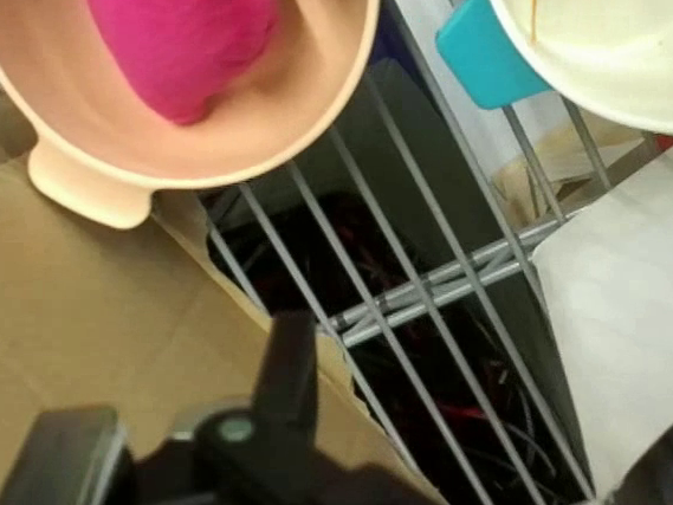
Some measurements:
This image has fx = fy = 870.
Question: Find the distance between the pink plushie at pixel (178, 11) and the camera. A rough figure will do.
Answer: Maybe 0.24 m.

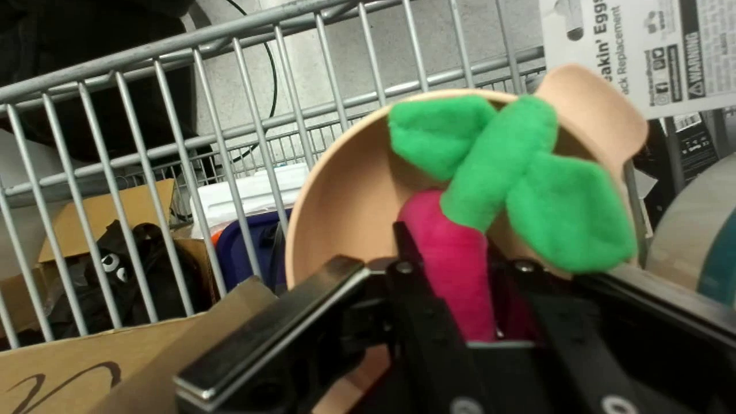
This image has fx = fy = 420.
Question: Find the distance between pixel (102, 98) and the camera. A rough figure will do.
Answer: Maybe 0.60 m.

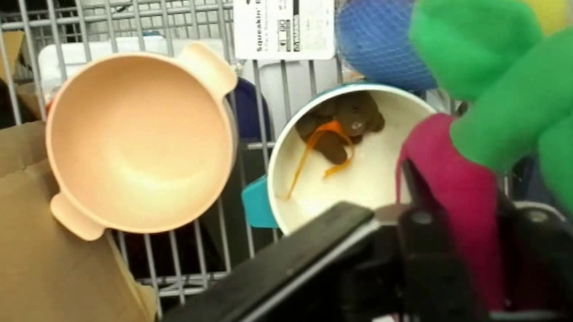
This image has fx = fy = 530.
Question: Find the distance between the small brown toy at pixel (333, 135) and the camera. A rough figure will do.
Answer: Maybe 0.36 m.

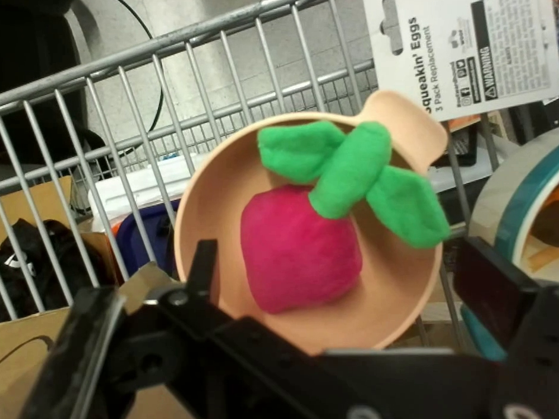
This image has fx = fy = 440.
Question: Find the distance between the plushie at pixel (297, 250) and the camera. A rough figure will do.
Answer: Maybe 0.19 m.

